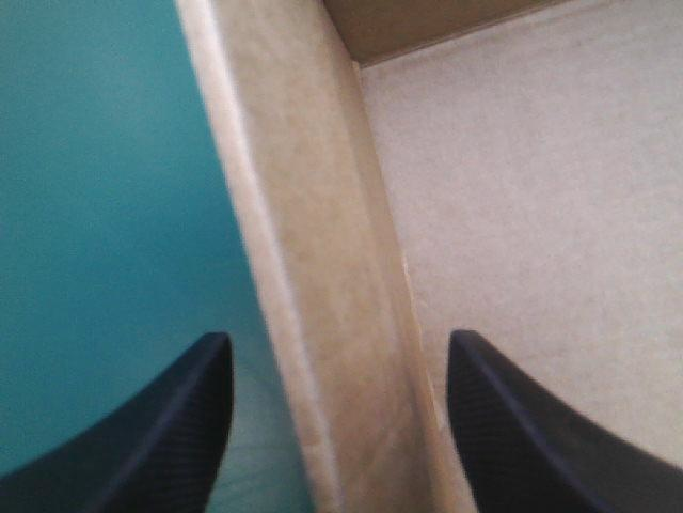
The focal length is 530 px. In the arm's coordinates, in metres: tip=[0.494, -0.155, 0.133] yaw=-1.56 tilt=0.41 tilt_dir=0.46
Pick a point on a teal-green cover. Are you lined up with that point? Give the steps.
Teal-green cover: pixel (124, 261)
Going straight down, the gripper lands at: (368, 331)
Error right in the image: about -0.089 m
Error up in the image: about 0.023 m
Image right, in the arm's axes = (cos(yaw), sin(yaw)) = (cos(-1.56), sin(-1.56)) = (0.011, -1.000)
Image up, in the arm's axes = (-sin(yaw), cos(yaw)) = (1.000, 0.011)
Move = error right * image right + error up * image up = -0.089 * (0.011, -1.000) + 0.023 * (1.000, 0.011) = (0.022, 0.089) m
Goal = tip + move = (0.494, -0.155) + (0.022, 0.089) = (0.516, -0.066) m
Distance to move = sqrt(0.022^2 + 0.089^2) = 0.092 m
Lined up (within 0.02 m)? 0.092 >= 0.02, so no
